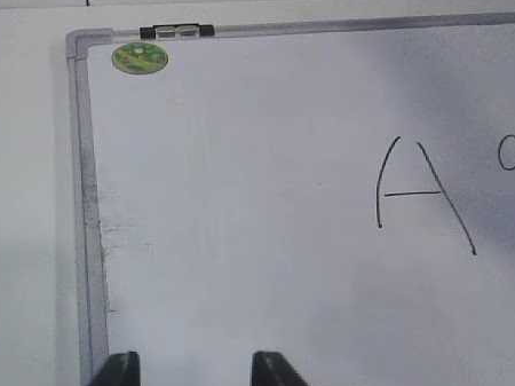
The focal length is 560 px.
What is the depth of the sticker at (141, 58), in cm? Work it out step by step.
Physical span ~ 5.0 cm
Endpoints: (112, 58), (167, 58)
Apparent span = 167 - 112 = 55 px
Depth = focal length * physical span / apparent span = 560 * 5.0 / 55 = 50.9 cm
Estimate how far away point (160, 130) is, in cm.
45.4
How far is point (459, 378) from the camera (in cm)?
32.8
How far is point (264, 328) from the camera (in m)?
0.344
